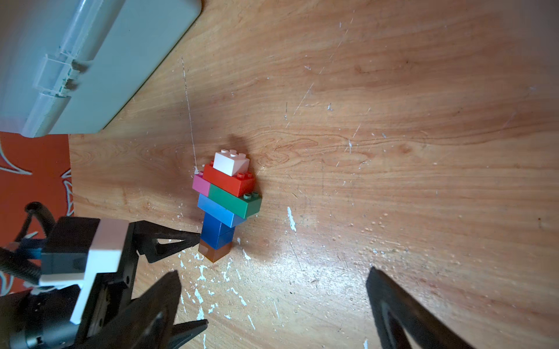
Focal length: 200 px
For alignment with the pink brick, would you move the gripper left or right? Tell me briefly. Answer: Confirmed: left.
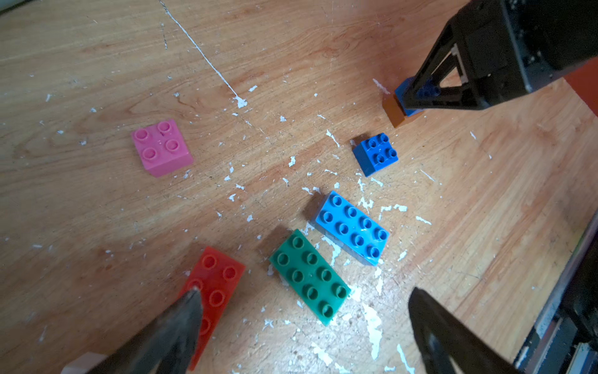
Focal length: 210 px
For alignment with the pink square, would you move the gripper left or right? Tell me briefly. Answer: Confirmed: left.
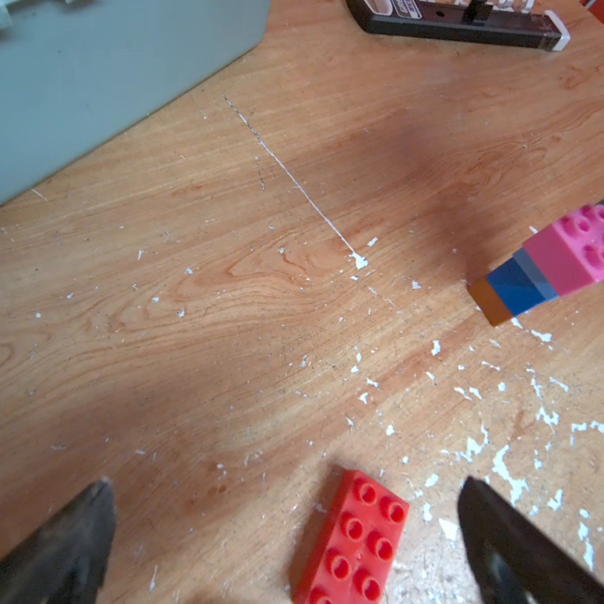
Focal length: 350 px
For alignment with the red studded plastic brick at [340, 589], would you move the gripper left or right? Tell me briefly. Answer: Confirmed: right.
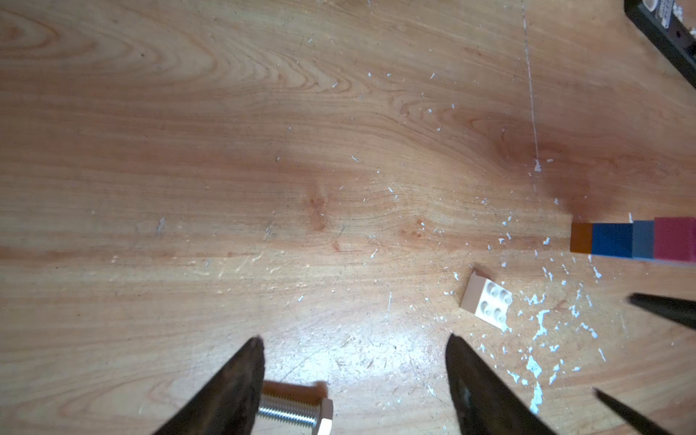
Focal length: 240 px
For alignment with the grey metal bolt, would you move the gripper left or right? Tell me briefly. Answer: Confirmed: left.
